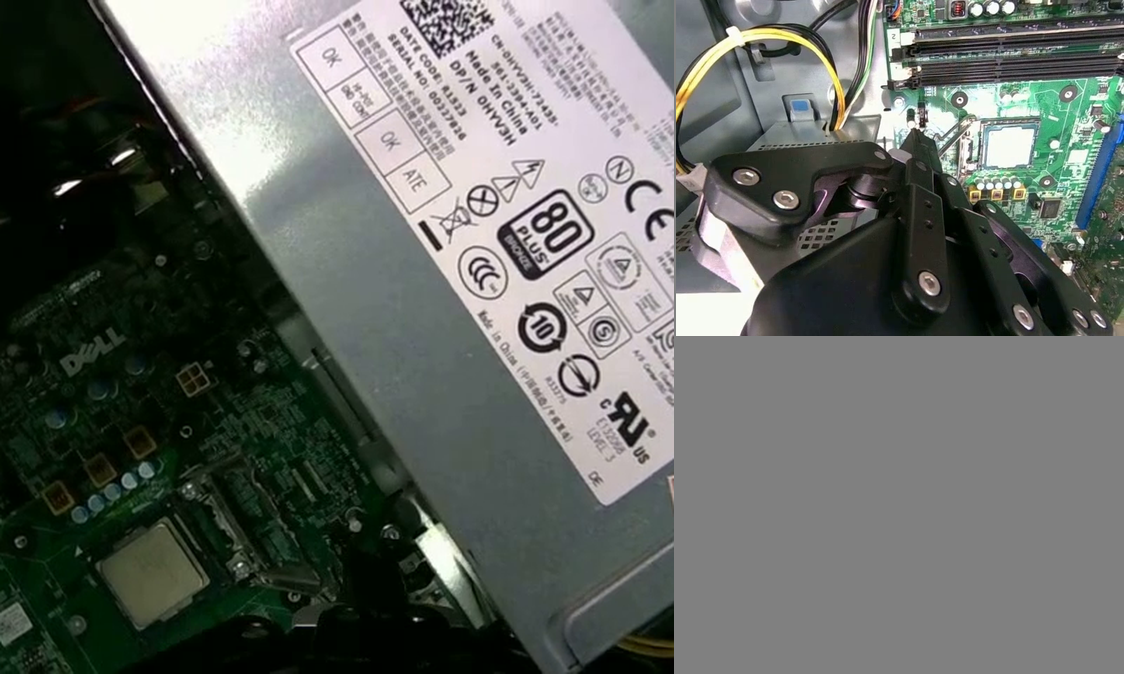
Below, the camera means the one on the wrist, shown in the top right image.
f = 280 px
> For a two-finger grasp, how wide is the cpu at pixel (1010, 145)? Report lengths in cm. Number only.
3.8
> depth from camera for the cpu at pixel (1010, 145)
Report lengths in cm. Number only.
20.9
